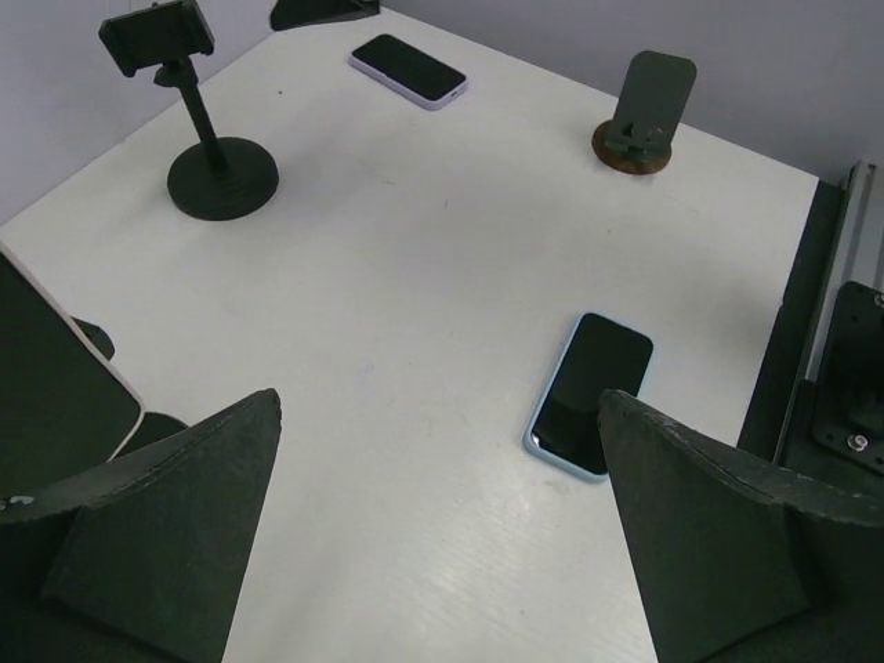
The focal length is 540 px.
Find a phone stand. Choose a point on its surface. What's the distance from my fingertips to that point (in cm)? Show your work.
Where the fingertips would meet: pixel (439, 402), depth ≈ 14.9 cm
Phone stand: pixel (633, 144), depth ≈ 59.3 cm
Ahead = object depth - fingertip depth = 59.3 - 14.9 = 44.4 cm
Right of the fingertips ≈ 20.9 cm
Down from the fingertips ≈ -23.2 cm
Total distance = √(ahead² + right² + down²) = √(44.4² + 20.9² + (-23.2)²) = 54.3 cm
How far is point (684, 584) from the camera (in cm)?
9.7
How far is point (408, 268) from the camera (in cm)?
52.9
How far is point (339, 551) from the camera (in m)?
0.395
